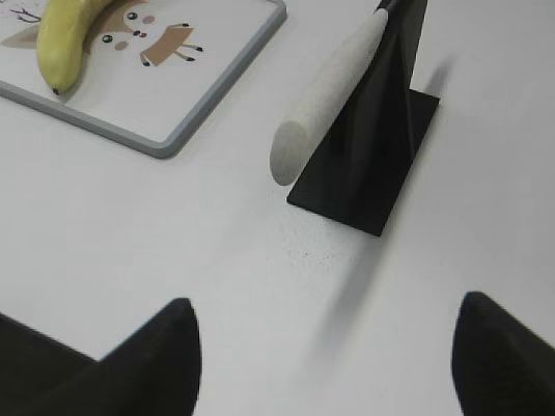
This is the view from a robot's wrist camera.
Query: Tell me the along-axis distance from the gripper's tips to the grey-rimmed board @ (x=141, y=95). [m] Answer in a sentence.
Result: Moving straight along its axis, the tool tip reaches the level of the grey-rimmed board @ (x=141, y=95) after 0.352 meters.
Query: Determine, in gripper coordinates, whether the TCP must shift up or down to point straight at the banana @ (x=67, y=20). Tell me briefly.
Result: Shift up.
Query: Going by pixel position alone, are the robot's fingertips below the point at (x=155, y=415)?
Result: No.
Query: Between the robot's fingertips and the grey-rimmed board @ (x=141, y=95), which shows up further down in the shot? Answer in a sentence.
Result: In the shot, the robot's fingertips appear further down.
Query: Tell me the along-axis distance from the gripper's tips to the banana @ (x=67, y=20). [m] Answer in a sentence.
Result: Moving straight along its axis, the tool tip reaches the level of the banana @ (x=67, y=20) after 0.382 meters.
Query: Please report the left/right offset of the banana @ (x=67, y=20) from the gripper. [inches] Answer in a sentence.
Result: Measured sideways from the fingers, the position of the banana @ (x=67, y=20) is 8.5 inches to the left.
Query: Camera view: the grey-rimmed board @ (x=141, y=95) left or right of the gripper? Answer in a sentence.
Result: To bring the tool in line with the grey-rimmed board @ (x=141, y=95), nudge it left.
